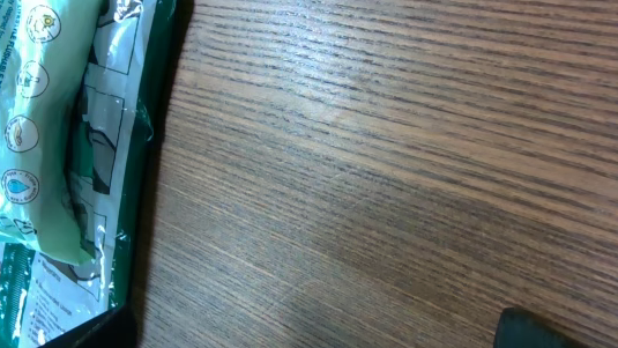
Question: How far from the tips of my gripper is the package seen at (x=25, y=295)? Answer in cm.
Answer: roughly 17.2 cm

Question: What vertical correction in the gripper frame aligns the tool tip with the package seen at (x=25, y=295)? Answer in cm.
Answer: 5.4 cm down

